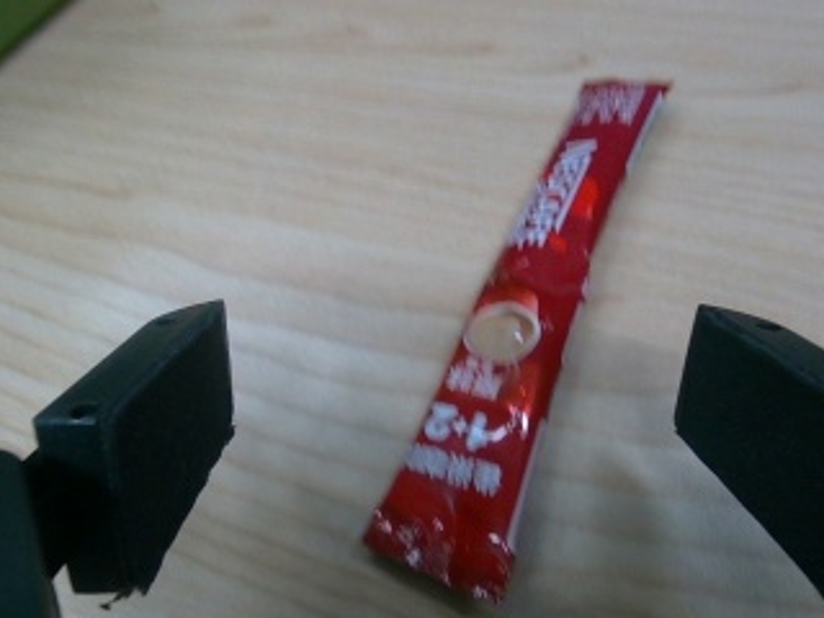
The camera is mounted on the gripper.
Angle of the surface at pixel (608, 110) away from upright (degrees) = 79 deg
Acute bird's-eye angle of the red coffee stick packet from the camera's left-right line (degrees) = 66 deg
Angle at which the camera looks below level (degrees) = 57 deg
